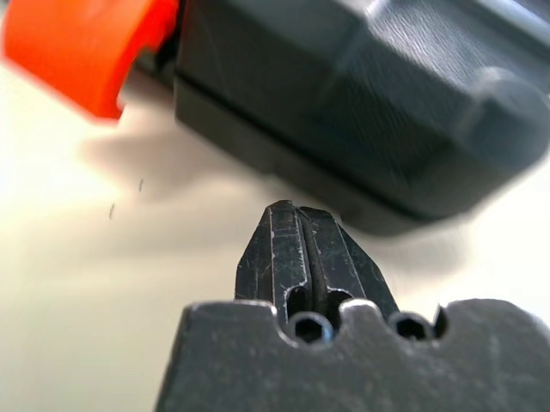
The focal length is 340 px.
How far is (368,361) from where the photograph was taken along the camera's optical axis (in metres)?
0.045

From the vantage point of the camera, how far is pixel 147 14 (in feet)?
0.244

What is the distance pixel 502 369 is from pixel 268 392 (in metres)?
0.031

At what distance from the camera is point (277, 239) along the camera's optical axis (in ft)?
0.236

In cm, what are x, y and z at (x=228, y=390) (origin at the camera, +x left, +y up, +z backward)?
(0.5, -2.3, -4.1)

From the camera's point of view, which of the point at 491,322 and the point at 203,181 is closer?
the point at 491,322

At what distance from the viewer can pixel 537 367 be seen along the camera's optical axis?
4.5 cm

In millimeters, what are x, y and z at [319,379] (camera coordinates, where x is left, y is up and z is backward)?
(-6, -22, -42)

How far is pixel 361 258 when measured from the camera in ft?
0.229

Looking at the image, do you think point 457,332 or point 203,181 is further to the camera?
point 203,181

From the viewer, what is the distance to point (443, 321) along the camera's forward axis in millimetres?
54

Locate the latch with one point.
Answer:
[78,44]

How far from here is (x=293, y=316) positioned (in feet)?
0.183

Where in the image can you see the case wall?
[344,95]

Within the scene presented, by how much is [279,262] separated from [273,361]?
2.4 cm

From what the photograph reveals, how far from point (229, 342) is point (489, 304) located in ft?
0.140

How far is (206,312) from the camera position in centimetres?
5.3
